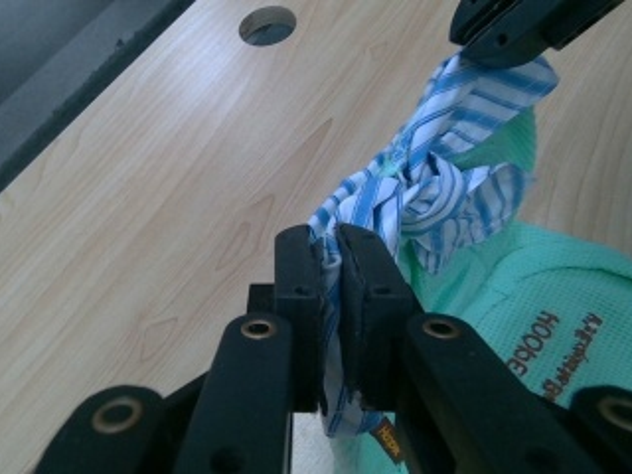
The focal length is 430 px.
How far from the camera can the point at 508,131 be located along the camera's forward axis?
138 millimetres

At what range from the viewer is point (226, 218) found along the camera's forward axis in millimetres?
276

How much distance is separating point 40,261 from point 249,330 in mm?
269

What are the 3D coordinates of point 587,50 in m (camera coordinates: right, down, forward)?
(0.185, -0.128, 0.308)

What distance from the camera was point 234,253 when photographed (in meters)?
0.27

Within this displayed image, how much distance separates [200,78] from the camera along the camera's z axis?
33.5 centimetres

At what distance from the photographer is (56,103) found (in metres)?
1.14

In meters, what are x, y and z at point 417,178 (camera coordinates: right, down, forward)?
(0.025, -0.014, 0.109)

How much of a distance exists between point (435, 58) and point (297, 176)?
0.14m

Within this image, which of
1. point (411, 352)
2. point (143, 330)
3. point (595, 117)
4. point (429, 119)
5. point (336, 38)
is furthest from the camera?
point (336, 38)

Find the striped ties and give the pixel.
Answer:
(415, 188)

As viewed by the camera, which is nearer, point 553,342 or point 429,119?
point 429,119

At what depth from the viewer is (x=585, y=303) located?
22.6cm

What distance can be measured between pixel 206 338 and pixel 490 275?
6.32 inches

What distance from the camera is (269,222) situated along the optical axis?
27.2cm

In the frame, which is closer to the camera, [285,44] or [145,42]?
[285,44]

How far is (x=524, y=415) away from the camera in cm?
5.4

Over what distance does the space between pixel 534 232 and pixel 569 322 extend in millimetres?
52
